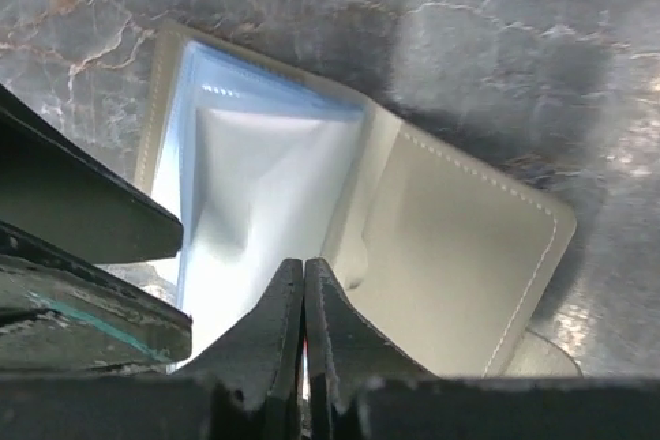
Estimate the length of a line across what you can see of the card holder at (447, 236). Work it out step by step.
Actual span ≈ 16.1 cm
Edge pixels: (136, 169), (530, 316)
Span in pixels = sqrt((530 - 136)^2 + (316 - 169)^2) = 421 px
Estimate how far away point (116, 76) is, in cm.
23.6
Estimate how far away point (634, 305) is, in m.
0.18
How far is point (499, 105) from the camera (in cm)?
18.1
